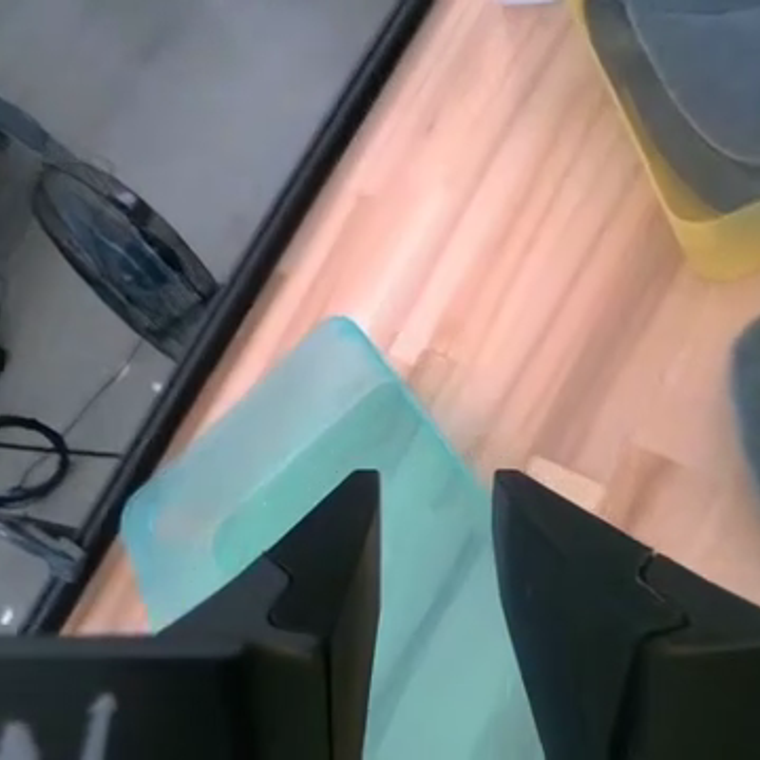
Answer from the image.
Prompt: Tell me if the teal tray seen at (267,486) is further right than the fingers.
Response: no

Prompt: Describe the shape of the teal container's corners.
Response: rounded

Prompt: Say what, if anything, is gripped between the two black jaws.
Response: nothing clearly gripped

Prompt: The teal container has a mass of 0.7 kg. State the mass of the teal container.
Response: 0.7 kg

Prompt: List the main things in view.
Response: A teal container, a yellow container with something dark grey in it, a wooden tabletop with a black edge, black gripper jaws, and a grey floor with a black cable.

